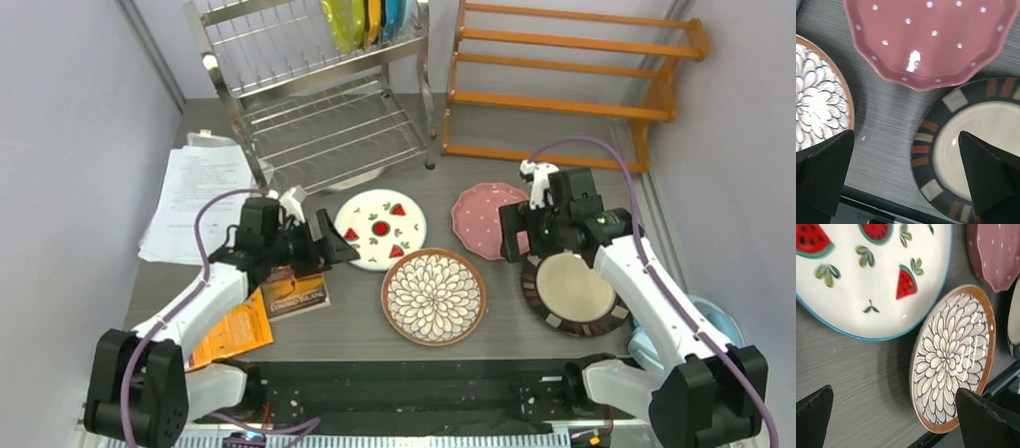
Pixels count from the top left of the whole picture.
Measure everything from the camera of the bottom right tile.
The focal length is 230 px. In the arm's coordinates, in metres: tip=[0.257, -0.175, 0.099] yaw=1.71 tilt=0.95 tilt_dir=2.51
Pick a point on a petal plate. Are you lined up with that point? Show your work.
Petal plate: at (952, 357)
Where the gripper would land if it went straight down: (830, 363)
Gap right in the image ≈ 0.194 m
Gap up in the image ≈ -0.025 m, after correcting for the viewing angle (in raw pixels, the point is above the landing spot)
Image right, in the arm's axes = (cos(yaw), sin(yaw)) = (cos(1.71), sin(1.71)) = (-0.139, 0.990)
Image up, in the arm's axes = (-sin(yaw), cos(yaw)) = (-0.990, -0.139)
Move = gap right × image right + gap up × image up = 0.194 × (-0.139, 0.990) + (-0.025) × (-0.990, -0.139) = (-0.002, 0.196) m
Goal = tip + move = (0.257, -0.175) + (-0.002, 0.196) = (0.255, 0.021) m
Distance to move = √((-0.002)² + 0.196²) = 0.196 m
Lined up (within 0.02 m)? 0.196 ≥ 0.02, so no
